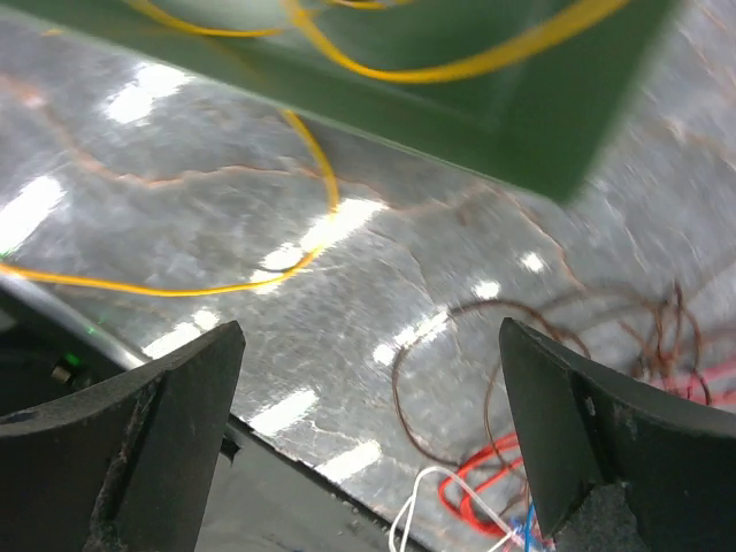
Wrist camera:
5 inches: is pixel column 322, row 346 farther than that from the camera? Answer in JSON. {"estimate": true}
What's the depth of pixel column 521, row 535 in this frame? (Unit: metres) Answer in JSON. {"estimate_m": 0.317}
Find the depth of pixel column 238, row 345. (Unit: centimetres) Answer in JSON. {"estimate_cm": 14.8}
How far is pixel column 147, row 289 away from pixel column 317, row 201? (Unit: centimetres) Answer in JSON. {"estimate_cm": 8.5}
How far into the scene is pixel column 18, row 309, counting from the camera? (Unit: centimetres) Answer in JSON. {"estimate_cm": 19.0}
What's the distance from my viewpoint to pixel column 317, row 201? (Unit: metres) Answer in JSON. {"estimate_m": 0.177}
